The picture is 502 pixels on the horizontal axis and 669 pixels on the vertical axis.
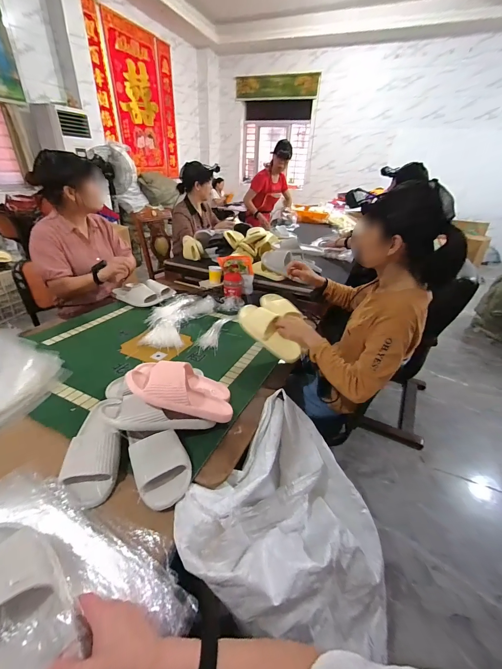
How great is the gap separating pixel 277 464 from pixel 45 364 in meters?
0.73

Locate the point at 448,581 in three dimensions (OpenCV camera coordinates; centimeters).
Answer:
(75.9, 95.1, 108.7)

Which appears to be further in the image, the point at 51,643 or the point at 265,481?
the point at 265,481

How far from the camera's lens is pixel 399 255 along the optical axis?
2.729 ft

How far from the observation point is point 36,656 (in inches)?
13.64

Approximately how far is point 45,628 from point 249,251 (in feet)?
5.28

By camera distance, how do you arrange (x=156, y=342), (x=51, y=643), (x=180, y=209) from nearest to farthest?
1. (x=51, y=643)
2. (x=156, y=342)
3. (x=180, y=209)

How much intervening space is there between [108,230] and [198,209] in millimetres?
857

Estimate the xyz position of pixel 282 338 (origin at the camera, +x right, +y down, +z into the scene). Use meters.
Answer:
(0.109, 0.013, 0.996)

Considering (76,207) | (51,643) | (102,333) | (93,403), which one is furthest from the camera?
(76,207)

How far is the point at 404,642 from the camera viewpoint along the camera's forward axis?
968 mm

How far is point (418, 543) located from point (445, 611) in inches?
8.22

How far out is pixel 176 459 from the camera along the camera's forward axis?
605 mm

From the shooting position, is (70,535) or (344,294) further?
(344,294)

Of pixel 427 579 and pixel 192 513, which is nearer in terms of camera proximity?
pixel 192 513

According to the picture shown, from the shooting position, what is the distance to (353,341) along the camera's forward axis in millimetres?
974

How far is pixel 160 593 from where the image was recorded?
1.435 ft

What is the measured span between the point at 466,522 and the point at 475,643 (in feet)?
1.83

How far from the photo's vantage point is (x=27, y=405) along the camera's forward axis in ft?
2.47

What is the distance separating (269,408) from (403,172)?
1.96 meters

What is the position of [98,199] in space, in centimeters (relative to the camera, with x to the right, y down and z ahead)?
(-80.2, -71.2, 148.7)

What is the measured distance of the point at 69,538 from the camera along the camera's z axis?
476 millimetres

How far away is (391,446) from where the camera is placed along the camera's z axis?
171.6 cm
